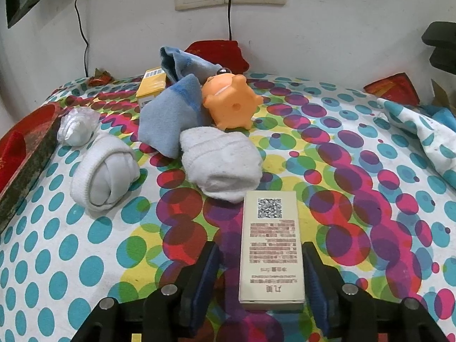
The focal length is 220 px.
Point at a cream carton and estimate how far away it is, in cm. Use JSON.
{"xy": [272, 252], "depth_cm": 10.0}
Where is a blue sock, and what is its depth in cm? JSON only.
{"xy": [175, 112], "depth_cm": 15.3}
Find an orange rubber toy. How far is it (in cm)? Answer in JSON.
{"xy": [231, 102], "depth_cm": 17.3}
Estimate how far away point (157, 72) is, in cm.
19.9
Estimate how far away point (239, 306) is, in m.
0.108
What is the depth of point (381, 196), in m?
0.155
